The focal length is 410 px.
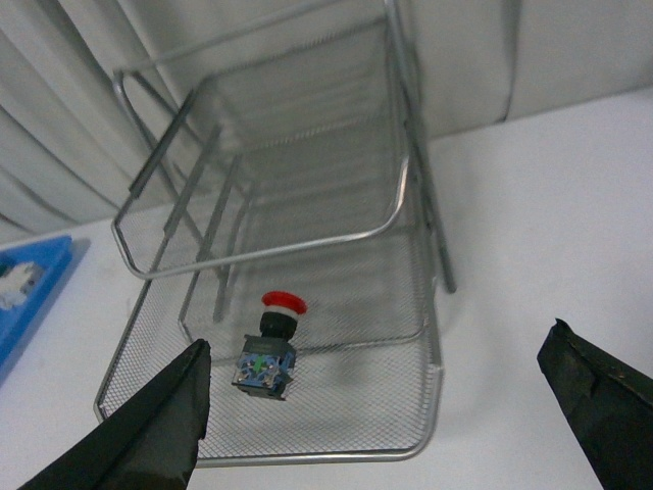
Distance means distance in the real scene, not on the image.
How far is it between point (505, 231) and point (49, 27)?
1.731 feet

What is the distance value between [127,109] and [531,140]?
0.50 metres

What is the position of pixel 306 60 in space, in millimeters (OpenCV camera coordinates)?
(-21, -197, 421)

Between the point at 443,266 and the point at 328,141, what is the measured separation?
20.3cm

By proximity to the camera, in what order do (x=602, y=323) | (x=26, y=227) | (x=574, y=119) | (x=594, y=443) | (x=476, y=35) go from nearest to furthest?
(x=594, y=443)
(x=602, y=323)
(x=476, y=35)
(x=574, y=119)
(x=26, y=227)

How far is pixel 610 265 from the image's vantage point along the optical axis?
0.39m

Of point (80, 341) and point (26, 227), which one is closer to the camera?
point (80, 341)

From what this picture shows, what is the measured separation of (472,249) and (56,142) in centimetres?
54.9

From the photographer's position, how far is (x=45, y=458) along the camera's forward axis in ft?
1.45

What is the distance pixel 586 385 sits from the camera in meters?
0.08

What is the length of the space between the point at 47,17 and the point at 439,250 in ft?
1.50

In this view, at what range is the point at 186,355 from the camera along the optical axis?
3.53 inches

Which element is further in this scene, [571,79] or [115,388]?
[571,79]

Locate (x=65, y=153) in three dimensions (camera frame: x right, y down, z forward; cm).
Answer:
(-36.0, -13.3, 55.5)

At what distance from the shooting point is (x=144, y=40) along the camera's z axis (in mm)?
411

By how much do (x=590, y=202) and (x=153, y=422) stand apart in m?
0.49

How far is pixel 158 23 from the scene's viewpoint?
1.325 ft

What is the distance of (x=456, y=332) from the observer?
388 millimetres

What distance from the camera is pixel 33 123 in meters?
0.51

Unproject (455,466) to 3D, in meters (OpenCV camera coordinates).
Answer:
(0.101, 0.170, 0.316)

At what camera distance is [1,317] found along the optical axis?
630mm

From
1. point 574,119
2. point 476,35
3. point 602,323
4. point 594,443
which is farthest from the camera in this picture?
point 574,119
